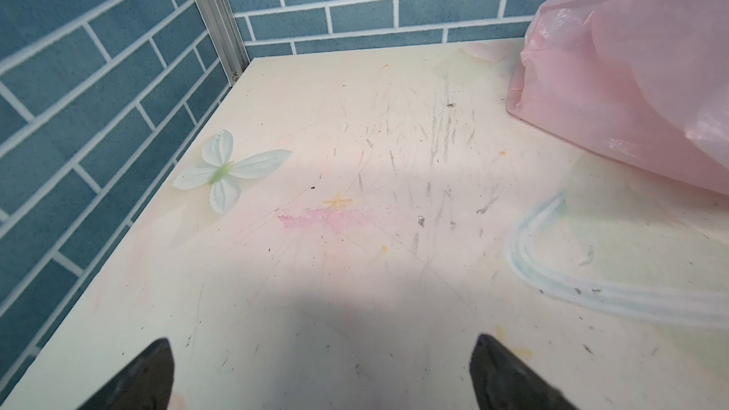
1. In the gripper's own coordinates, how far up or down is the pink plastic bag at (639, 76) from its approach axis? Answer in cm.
5.3 cm up
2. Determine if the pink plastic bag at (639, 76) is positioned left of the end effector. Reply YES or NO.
NO
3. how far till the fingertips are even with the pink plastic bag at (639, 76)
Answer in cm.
13.9 cm
